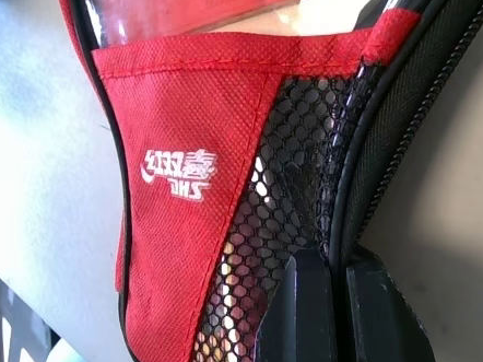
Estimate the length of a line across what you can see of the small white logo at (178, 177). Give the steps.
Actual span ≈ 1.3 cm
Endpoints: (178, 152), (178, 197)
Apparent span = 197 - 152 = 45 px
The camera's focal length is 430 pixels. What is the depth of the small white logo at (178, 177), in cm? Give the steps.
Distance from the camera = focal length × actual span / apparent span = 430 × 1.3 / 45 = 12.4 cm
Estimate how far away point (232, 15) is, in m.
0.125
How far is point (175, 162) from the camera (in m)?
0.129
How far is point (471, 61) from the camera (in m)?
0.093
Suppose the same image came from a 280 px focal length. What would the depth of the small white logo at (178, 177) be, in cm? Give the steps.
Distance from the camera = focal length × actual span / apparent span = 280 × 1.3 / 45 = 8.1 cm
